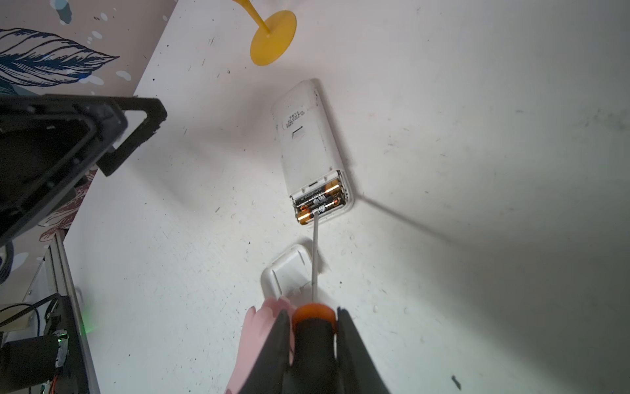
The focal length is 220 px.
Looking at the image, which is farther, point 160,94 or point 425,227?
point 160,94

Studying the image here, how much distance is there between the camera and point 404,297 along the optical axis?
0.149 metres

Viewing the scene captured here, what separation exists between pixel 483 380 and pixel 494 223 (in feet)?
0.270

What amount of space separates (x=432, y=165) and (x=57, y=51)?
2.300ft

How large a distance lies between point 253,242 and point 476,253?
18.4cm

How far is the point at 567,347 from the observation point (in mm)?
110

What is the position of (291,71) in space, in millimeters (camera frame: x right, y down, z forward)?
(-26, -132, 255)

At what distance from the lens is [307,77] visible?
24.1cm

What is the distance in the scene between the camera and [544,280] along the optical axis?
119 mm

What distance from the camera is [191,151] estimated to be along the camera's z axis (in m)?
0.321

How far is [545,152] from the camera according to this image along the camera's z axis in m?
0.131

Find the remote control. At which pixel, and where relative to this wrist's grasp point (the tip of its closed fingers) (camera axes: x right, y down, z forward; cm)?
(307, 143), offset (-0.5, -9.3, 10.5)

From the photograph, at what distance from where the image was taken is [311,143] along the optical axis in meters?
0.196

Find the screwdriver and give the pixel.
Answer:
[315,252]

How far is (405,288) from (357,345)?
91 mm

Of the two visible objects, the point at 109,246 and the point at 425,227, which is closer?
the point at 425,227

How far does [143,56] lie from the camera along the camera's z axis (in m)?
0.534

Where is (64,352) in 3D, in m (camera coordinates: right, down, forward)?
(-0.383, 0.228, 0.339)
